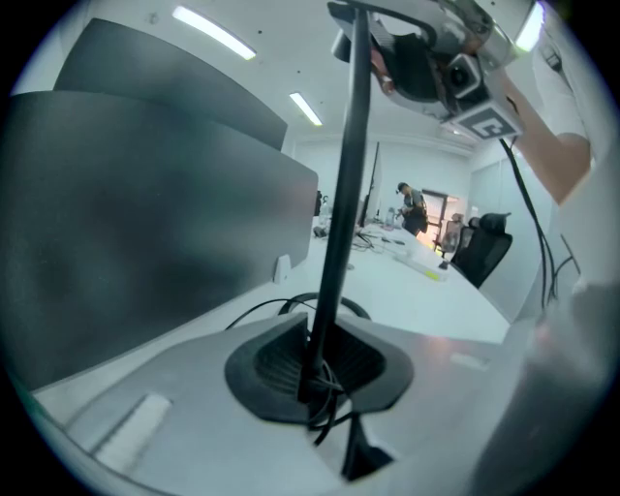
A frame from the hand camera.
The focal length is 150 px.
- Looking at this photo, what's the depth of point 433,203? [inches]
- Around 122in
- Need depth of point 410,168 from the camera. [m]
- Around 3.19m
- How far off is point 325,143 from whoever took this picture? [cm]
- Around 382cm
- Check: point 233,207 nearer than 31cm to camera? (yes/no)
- Yes
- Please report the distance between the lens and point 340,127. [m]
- Around 3.57m
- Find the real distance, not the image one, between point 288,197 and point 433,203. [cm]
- Around 440cm
